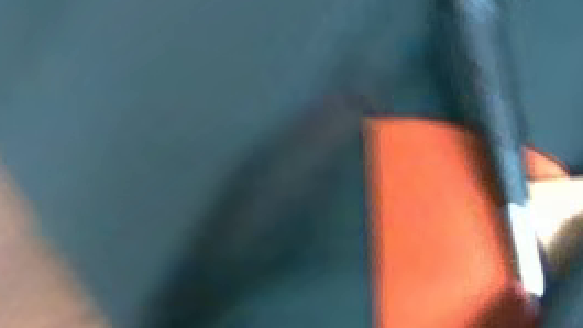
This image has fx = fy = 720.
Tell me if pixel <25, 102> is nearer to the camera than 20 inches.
yes
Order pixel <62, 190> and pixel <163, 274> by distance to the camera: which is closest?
pixel <163, 274>
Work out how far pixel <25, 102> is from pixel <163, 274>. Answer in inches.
6.3
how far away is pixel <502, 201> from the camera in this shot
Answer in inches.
10.1
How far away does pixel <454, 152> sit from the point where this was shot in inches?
10.7
